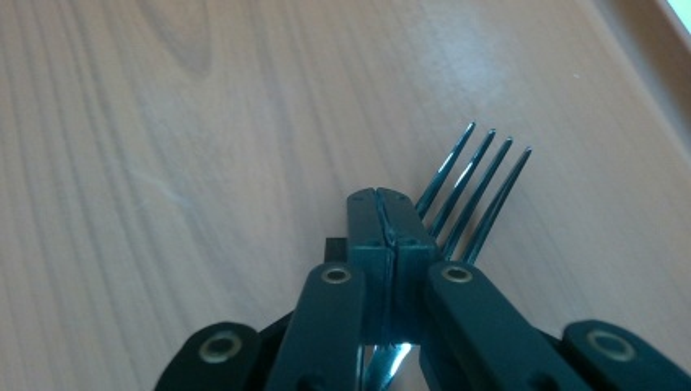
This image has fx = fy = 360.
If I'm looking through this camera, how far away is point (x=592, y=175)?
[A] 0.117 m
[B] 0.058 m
[A]
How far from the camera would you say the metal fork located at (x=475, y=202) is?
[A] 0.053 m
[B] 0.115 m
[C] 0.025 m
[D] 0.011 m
[B]
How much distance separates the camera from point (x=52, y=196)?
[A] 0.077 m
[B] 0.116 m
[B]
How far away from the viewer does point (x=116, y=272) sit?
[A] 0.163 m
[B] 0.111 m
[B]
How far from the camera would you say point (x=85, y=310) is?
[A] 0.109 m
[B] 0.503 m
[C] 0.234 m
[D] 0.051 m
[A]
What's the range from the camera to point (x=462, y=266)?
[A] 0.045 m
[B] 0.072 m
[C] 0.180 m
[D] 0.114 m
[B]
